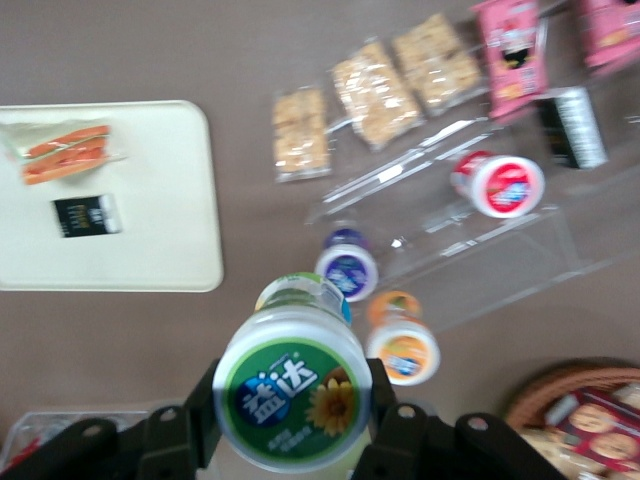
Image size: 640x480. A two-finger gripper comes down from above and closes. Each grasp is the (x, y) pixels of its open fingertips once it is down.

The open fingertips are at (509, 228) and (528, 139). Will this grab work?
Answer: Yes

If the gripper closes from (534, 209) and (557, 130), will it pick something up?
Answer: No

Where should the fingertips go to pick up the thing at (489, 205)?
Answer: [[475, 219], [515, 144]]

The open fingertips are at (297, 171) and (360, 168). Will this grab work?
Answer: No

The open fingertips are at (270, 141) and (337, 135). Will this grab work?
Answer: Yes

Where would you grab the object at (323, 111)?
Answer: [[270, 136], [335, 129]]

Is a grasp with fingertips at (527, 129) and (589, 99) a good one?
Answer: Yes

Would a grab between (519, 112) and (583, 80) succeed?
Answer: Yes

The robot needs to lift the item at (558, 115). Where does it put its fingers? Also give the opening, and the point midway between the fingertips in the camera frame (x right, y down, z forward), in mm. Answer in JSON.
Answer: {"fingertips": [[520, 132], [601, 108]], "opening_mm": 75, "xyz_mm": [226, -115, 365]}

